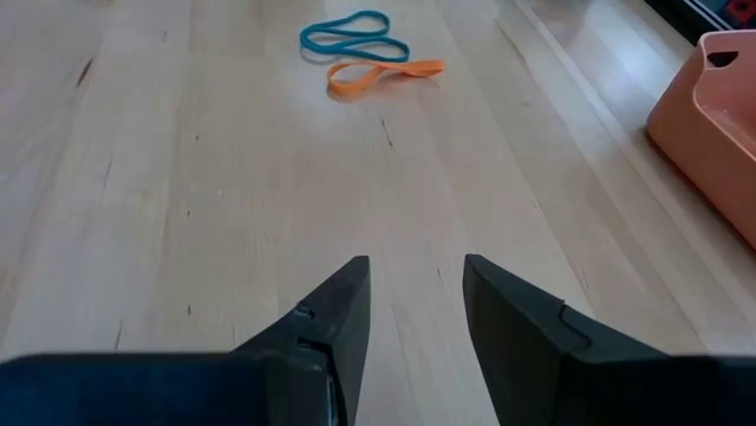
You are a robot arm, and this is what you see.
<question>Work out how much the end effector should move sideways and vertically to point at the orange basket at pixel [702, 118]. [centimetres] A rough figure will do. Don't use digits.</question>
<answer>Seventeen centimetres to the right and three centimetres up.</answer>
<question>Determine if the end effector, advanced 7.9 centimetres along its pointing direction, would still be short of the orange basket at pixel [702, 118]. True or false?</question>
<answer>True.</answer>
